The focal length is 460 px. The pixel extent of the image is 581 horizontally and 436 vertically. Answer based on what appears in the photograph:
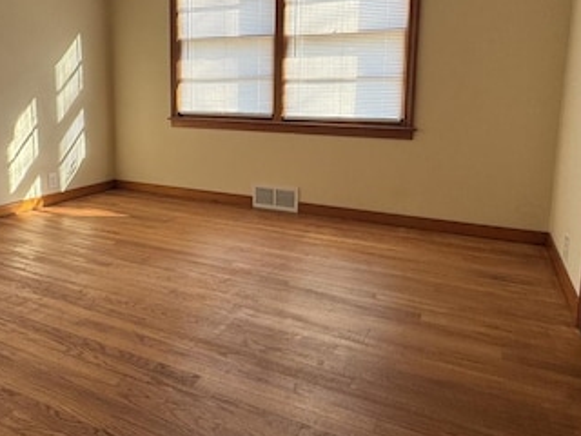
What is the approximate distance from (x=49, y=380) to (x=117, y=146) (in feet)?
11.3

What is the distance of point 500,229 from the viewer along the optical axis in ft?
11.3

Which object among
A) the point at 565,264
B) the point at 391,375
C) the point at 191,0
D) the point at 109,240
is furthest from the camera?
the point at 191,0

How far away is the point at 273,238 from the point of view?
333 cm

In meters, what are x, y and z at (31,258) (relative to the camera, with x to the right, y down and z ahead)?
(-1.63, 0.24, 2.77)

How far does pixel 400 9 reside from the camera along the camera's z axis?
3.31 metres

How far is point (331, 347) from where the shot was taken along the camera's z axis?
1.99 m

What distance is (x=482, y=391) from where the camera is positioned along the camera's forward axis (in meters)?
1.77

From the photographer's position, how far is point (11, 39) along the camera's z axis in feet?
11.0

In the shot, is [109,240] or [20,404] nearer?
[20,404]

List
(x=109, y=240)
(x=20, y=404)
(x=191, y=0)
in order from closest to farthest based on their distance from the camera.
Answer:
(x=20, y=404)
(x=109, y=240)
(x=191, y=0)

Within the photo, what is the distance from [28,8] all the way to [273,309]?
324cm

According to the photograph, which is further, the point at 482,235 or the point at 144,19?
the point at 144,19

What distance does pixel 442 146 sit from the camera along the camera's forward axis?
11.3 feet

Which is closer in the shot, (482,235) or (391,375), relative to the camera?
(391,375)

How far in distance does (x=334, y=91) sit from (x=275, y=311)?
207 cm

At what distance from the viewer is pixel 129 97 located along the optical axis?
4.44 meters

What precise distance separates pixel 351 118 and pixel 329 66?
46 centimetres

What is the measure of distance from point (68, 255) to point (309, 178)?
6.47 feet

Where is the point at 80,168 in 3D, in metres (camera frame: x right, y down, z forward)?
(-2.09, -0.51, 4.30)

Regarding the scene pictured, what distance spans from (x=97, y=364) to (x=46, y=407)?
26 cm

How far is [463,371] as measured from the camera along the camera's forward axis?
1877 mm

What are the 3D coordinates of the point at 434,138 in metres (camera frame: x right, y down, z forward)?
(1.05, -0.62, 3.45)
